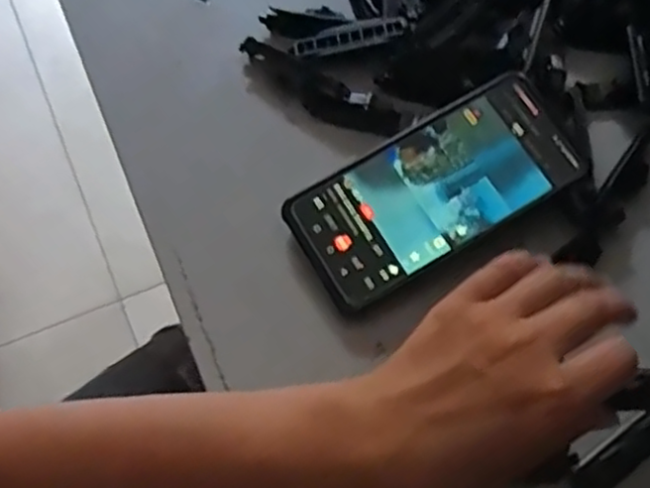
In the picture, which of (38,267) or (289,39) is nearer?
(289,39)

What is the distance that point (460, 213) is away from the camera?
15.78 inches

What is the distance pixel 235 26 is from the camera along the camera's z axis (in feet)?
1.63

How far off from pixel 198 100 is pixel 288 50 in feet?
0.23

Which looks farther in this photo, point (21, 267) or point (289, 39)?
point (21, 267)

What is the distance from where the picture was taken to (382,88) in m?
0.45

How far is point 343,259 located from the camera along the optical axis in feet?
1.30

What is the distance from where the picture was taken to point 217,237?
41.9cm

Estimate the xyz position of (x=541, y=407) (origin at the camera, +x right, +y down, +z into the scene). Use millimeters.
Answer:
(83, 62, 265)

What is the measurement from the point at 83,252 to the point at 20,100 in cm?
41.6

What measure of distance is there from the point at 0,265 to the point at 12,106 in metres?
0.40

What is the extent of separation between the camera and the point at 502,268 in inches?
12.23

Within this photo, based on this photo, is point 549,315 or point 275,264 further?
point 275,264

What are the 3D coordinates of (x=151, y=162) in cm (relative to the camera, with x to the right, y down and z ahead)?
(-10.7, -5.0, 43.6)

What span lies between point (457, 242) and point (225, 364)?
14.7 centimetres

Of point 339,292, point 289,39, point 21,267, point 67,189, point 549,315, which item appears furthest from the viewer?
point 67,189

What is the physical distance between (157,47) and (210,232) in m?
0.15

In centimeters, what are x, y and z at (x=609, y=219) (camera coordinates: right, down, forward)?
(17.3, -1.5, 42.1)

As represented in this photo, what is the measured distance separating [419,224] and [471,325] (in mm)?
122

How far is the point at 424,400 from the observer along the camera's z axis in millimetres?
280

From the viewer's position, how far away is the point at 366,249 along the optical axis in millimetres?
397

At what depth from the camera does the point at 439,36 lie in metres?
0.47

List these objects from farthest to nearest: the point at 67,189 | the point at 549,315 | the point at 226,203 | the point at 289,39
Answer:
the point at 67,189
the point at 289,39
the point at 226,203
the point at 549,315
